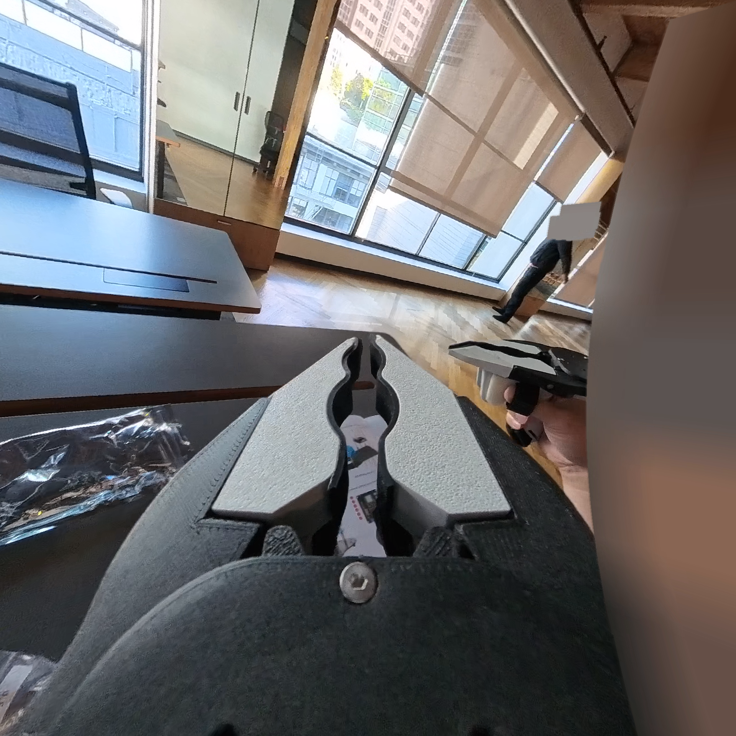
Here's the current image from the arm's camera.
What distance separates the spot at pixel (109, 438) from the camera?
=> 292mm
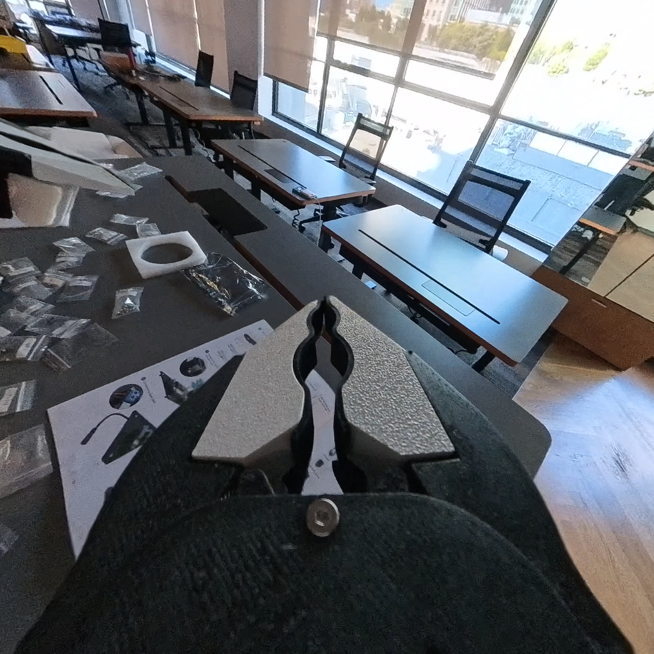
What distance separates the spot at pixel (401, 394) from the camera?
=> 80mm
